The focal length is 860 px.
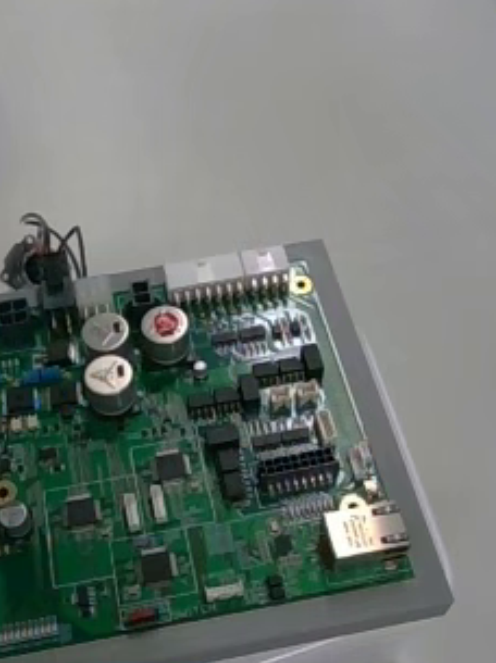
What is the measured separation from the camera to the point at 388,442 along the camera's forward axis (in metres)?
0.305

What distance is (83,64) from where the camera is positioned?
26.89 inches

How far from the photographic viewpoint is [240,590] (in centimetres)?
27.1

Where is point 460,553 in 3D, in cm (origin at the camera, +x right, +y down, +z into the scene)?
(10.6, 11.2, 43.1)

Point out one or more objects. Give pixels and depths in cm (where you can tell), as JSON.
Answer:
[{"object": "harness wires", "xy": [38, 253]}, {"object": "board", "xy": [144, 490], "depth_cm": 29.4}]

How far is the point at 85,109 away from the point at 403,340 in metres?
0.306

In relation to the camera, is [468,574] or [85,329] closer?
[85,329]

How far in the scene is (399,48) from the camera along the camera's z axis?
2.279 ft

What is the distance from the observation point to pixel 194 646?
0.861ft

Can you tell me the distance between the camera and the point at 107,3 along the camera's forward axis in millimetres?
736

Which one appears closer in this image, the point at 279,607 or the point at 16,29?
the point at 279,607

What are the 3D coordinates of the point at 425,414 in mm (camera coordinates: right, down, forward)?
(98, 46, 481)

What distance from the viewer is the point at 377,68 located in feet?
2.227

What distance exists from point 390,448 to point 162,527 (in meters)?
0.085

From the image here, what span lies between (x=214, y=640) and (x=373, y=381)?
0.112 meters

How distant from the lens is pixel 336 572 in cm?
27.7

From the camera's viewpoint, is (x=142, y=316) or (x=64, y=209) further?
(x=64, y=209)

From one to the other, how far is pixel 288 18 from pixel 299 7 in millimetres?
17
